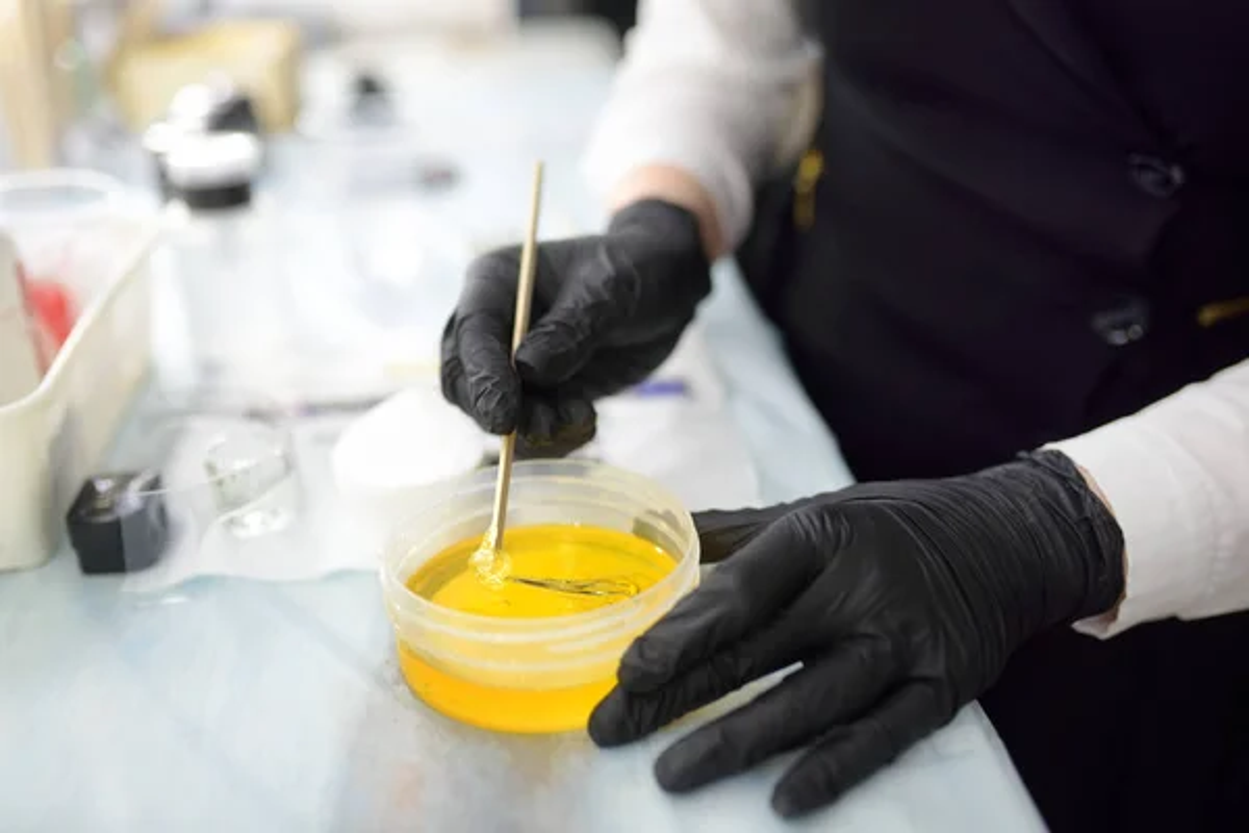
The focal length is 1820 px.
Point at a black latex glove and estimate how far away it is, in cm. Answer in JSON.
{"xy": [864, 619], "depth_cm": 61.3}
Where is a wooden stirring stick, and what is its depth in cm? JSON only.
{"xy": [506, 455], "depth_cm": 68.1}
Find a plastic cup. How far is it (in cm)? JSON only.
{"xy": [548, 644], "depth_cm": 60.3}
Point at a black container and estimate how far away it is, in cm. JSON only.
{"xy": [119, 523], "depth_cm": 68.3}
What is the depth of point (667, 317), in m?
0.824
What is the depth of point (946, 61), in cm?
83.6
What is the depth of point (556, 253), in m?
0.795
